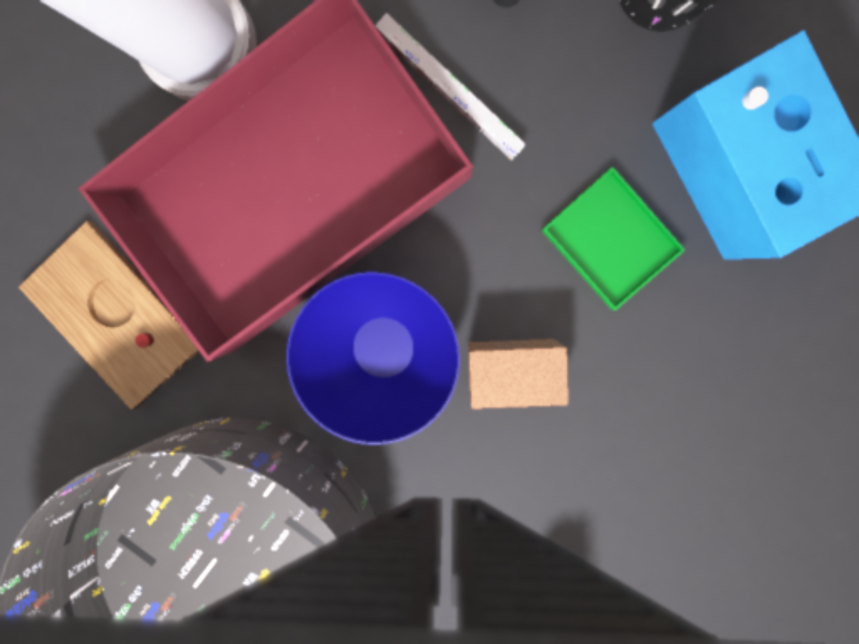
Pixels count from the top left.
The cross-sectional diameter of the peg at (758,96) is 11 mm.
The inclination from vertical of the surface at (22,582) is 3 degrees.
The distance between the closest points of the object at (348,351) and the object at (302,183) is 10 mm.
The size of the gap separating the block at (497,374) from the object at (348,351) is 9 mm.
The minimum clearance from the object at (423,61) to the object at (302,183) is 5 mm.
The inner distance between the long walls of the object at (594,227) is 66 mm.
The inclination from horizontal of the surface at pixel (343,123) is 0 degrees.
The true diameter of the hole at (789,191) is 18 mm.
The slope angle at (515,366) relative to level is 0 degrees.
